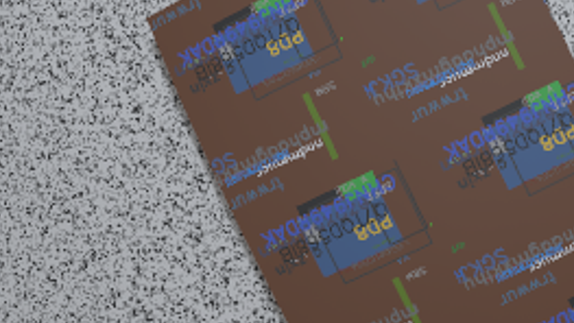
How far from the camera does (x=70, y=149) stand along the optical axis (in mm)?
310

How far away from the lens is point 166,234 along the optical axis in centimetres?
30.3

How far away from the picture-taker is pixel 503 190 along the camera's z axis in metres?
0.254

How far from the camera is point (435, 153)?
0.849ft

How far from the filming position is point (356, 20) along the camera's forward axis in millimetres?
262

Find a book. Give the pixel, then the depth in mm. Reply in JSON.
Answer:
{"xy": [422, 169], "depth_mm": 260}
